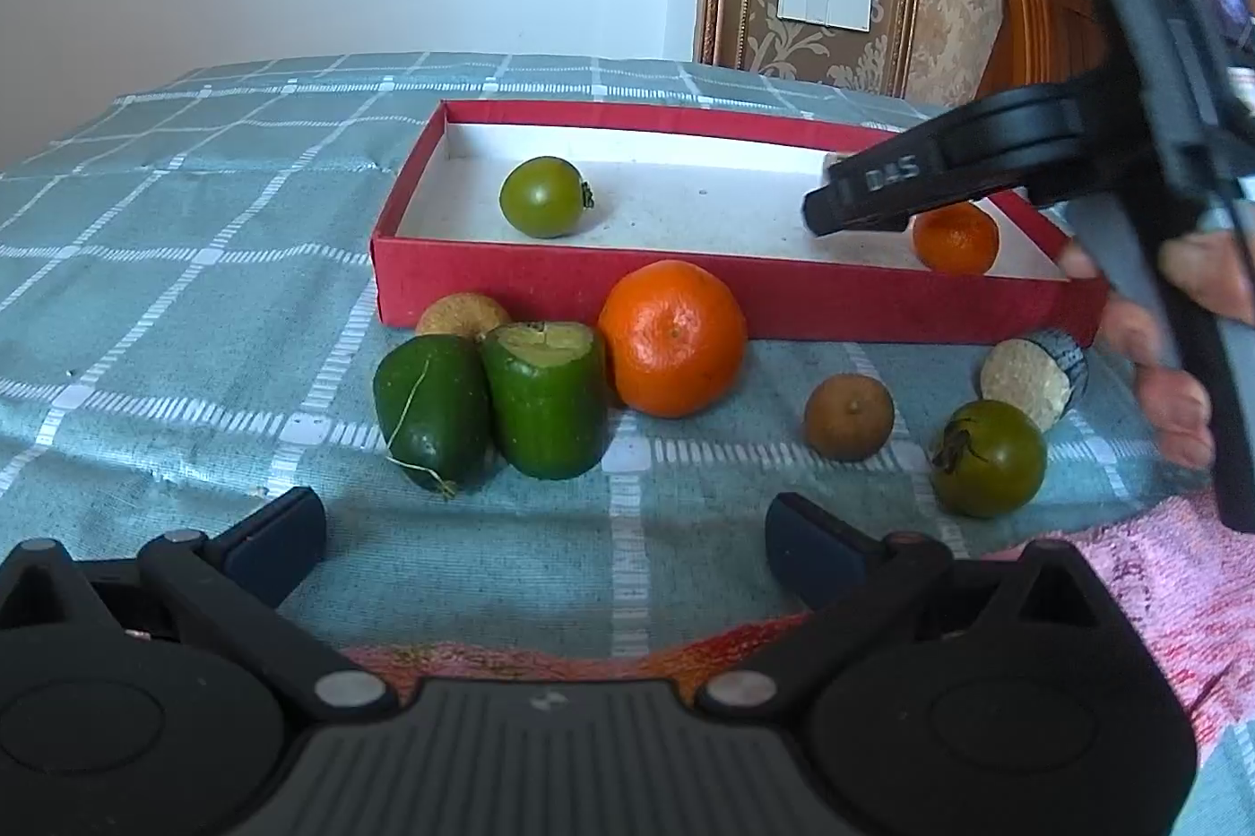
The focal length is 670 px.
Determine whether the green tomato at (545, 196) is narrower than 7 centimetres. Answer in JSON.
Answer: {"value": true}
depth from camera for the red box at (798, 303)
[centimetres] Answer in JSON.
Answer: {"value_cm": 21.7}
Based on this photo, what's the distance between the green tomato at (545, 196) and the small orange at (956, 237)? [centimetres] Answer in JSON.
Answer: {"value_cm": 19.1}
